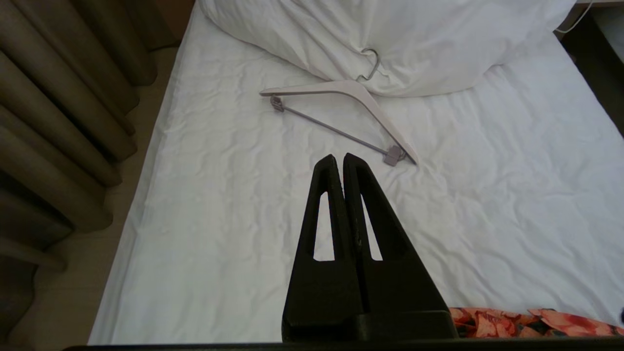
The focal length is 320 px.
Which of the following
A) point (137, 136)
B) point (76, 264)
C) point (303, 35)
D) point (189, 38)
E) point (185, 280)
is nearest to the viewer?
point (185, 280)

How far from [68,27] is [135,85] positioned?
1.709 ft

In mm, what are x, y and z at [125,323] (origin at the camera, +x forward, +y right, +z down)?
(571, -339, 266)

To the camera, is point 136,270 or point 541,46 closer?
point 136,270

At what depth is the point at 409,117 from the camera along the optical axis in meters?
0.820

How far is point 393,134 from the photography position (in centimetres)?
77.4

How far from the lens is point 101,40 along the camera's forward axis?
4.792ft

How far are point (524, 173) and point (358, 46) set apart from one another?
499 millimetres

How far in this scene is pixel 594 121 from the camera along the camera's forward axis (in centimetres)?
78.4

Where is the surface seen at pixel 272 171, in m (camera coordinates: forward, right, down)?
(0.746, -0.092, -0.015)

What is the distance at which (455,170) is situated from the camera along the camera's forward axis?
729 mm

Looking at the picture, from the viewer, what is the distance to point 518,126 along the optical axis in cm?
78.5

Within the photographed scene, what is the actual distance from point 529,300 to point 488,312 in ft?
0.320

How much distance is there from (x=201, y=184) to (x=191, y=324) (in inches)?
11.84

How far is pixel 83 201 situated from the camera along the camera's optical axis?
1.218 metres

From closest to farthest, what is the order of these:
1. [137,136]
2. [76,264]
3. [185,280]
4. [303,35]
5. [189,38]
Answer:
[185,280] < [303,35] < [189,38] < [76,264] < [137,136]

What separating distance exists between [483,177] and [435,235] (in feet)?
0.636

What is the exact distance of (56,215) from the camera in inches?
50.14

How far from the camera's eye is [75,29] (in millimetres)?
1251

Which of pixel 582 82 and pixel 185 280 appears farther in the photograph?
pixel 582 82

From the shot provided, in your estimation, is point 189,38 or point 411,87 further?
point 189,38

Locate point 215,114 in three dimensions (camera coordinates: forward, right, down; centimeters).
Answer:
(83.9, -25.5, -16.8)

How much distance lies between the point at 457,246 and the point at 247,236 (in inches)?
16.90
